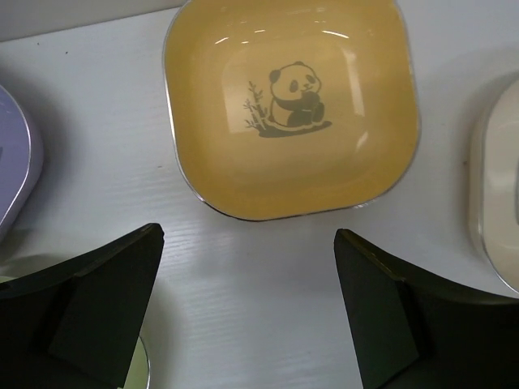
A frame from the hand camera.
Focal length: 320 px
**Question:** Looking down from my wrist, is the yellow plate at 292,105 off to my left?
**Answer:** nope

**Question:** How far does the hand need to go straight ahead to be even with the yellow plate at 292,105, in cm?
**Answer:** approximately 10.6 centimeters

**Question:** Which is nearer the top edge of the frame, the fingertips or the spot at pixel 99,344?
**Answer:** the fingertips

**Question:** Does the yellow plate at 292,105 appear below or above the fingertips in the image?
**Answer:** above

